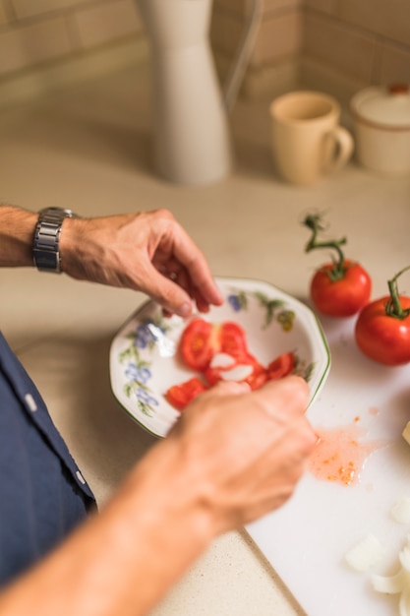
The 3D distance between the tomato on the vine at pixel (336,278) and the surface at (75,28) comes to 69.4 cm.
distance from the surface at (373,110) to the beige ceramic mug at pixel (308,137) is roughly 8.1 cm
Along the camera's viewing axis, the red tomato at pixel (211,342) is 98.1 cm out.
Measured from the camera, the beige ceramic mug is 116.5 cm away.
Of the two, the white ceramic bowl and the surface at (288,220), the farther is the surface at (288,220).
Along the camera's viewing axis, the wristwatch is 92.8 cm out.
